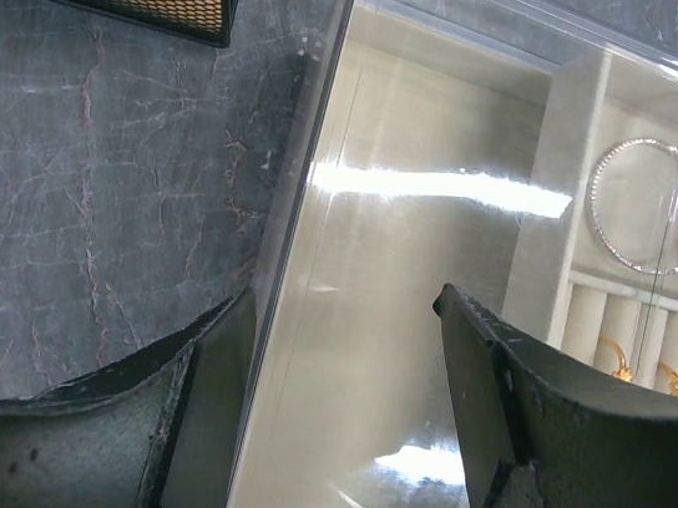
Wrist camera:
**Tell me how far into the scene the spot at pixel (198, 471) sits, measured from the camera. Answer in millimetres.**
98

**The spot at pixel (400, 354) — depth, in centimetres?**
20.5

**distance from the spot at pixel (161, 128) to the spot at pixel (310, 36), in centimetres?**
8.8

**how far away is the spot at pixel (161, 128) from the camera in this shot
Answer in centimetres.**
22.9

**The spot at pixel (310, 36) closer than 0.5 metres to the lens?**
yes

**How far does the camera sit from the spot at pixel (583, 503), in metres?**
0.061

